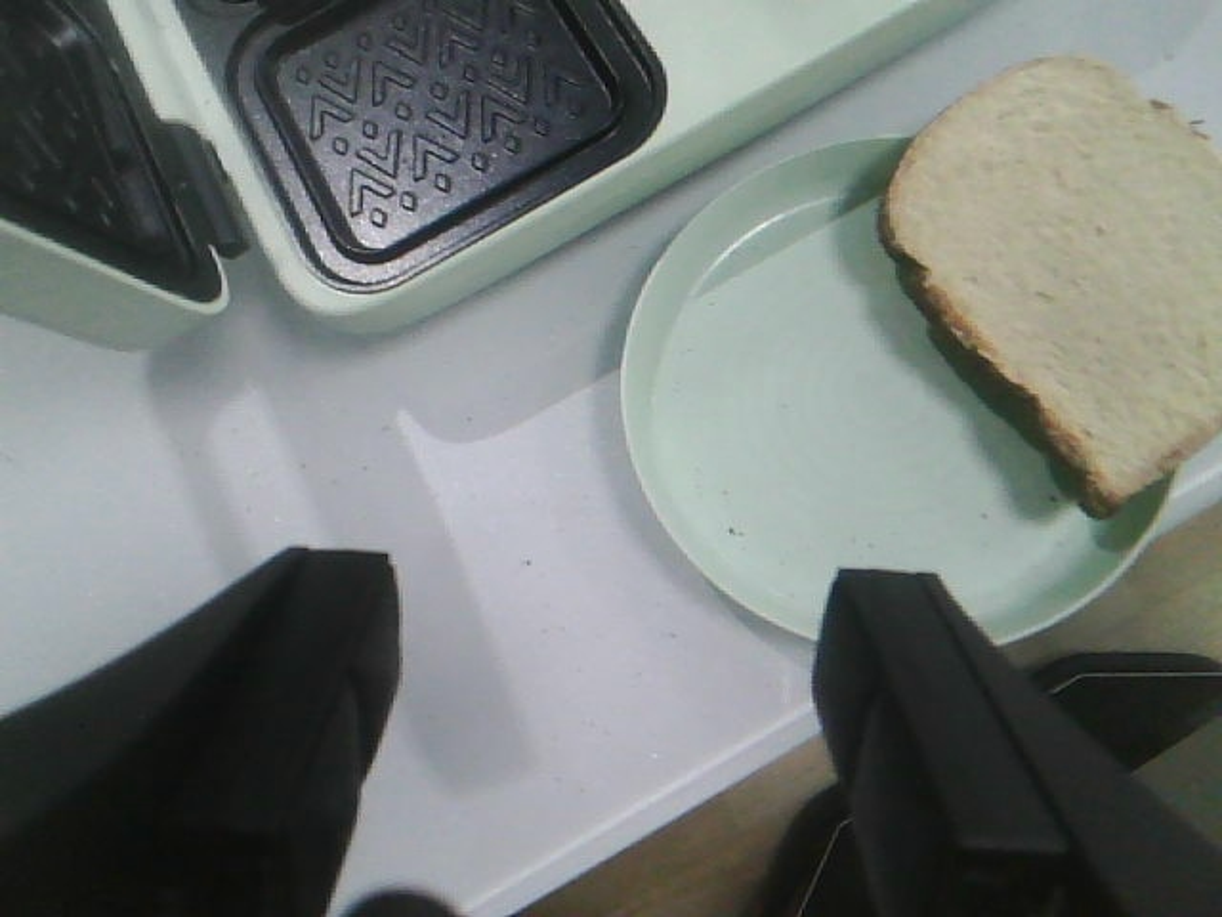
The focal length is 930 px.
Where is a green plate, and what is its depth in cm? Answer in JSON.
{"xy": [808, 440], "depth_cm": 33.6}
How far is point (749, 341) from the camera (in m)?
0.347
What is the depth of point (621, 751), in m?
0.322
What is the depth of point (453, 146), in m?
0.323
